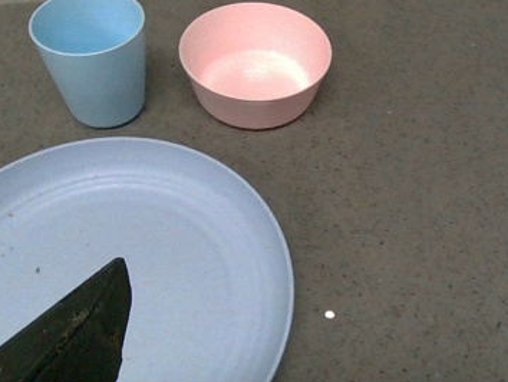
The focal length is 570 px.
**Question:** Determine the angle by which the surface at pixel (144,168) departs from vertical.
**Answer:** 46°

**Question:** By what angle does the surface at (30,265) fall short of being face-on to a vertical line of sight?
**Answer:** 3°

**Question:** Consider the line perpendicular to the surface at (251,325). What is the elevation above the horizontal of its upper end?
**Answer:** 67°

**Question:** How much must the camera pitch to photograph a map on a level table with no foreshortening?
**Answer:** 38°

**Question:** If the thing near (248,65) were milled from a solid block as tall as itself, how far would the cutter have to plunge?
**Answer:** 4.4 cm

